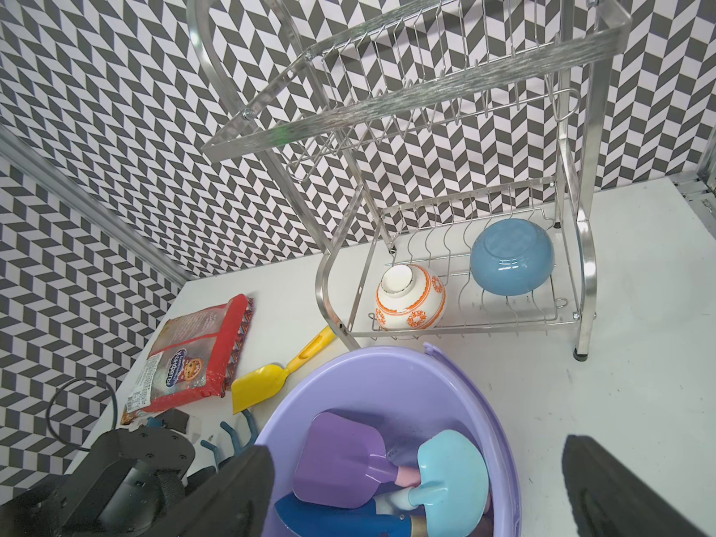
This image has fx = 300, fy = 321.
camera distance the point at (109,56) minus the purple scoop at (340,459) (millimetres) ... 228
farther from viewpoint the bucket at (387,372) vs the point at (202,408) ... point at (202,408)
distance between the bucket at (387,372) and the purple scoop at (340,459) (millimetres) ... 93
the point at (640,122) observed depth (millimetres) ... 412
